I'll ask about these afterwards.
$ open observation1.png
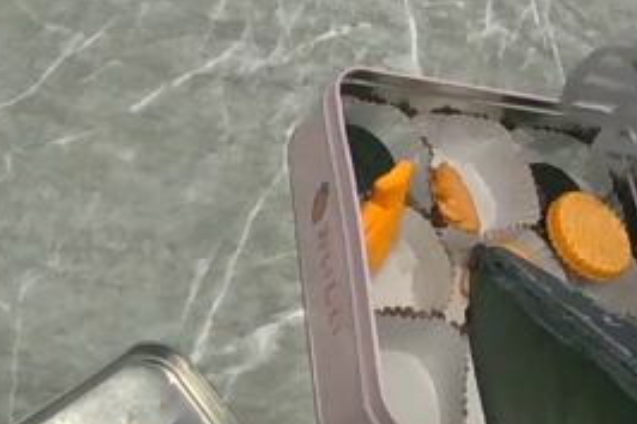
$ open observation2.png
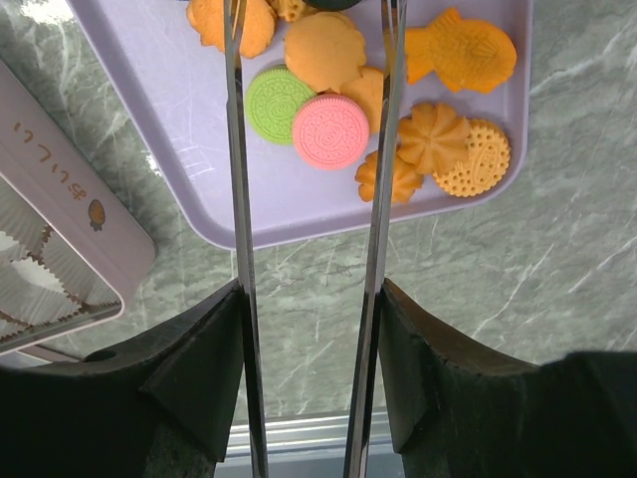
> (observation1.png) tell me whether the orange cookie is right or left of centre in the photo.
Right.
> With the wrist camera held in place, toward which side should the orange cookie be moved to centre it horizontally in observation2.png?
Left.
